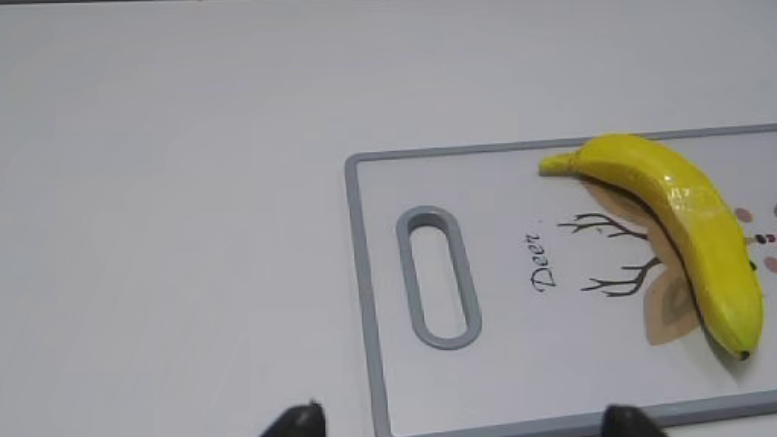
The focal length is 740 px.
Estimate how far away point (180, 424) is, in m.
0.38
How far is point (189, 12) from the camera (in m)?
0.63
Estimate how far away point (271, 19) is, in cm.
62.7
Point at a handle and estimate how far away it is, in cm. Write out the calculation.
Location: (423, 216)
Edge pixels: (404, 285), (468, 270)
Size in the image = sqrt((468 - 404)**2 + (285 - 270)**2) = 66 px
Real size ~ 3.9 cm
Depth = focal length * real size / size in the image = 740 * 3.9 / 66 = 43.7 cm
